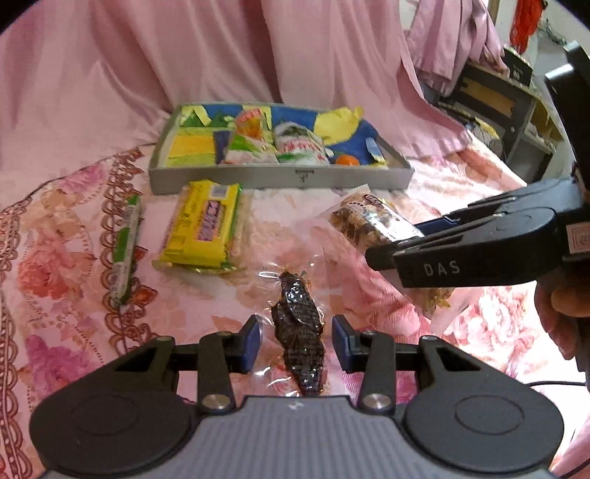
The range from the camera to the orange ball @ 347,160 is 361 mm.
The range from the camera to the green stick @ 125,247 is 214 mm.
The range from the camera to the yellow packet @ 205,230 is 221 mm.
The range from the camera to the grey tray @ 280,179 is 318 mm.
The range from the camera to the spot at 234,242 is 237 mm.
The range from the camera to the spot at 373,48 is 462 mm.
